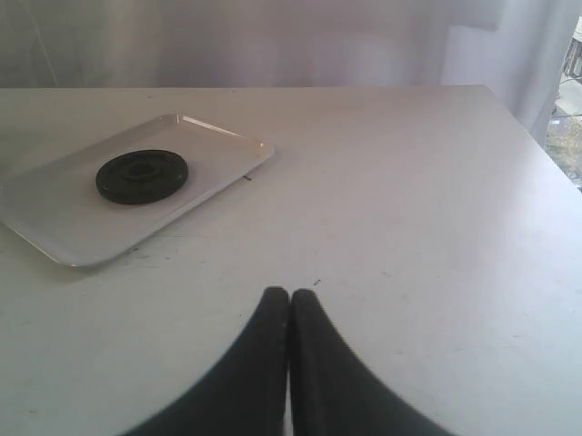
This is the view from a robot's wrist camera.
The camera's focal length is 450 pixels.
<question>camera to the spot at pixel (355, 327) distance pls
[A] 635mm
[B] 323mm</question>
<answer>B</answer>
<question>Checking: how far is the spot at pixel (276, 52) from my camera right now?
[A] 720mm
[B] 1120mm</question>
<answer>A</answer>
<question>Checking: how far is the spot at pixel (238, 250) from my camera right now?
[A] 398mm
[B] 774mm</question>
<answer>A</answer>
